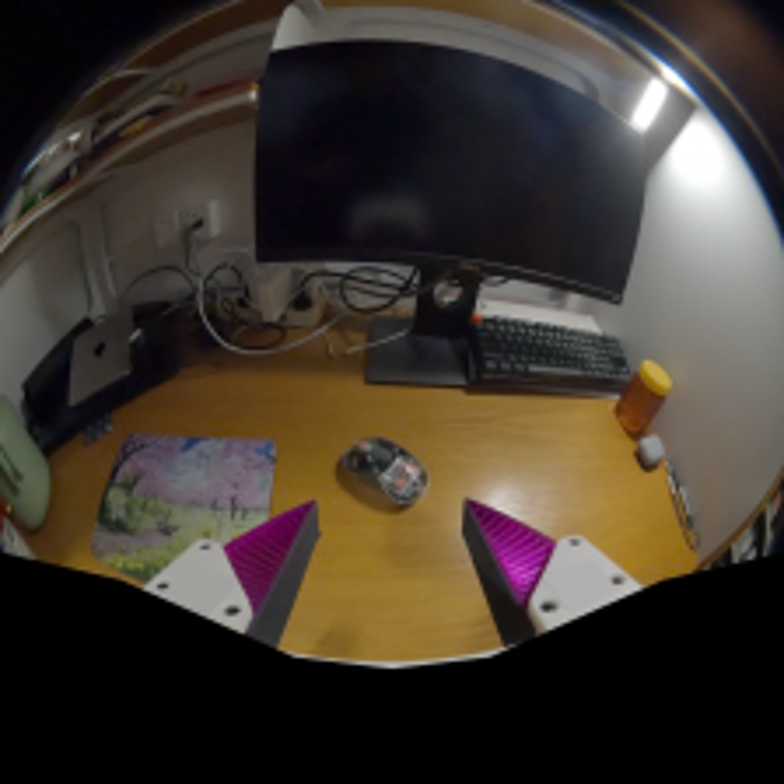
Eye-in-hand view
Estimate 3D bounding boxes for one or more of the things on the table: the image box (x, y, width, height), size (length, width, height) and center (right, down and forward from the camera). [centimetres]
- black computer mouse: [340, 438, 87, 66], [9.1, 5.0, 3.4], [-0.7, 8.9, 33.1] cm

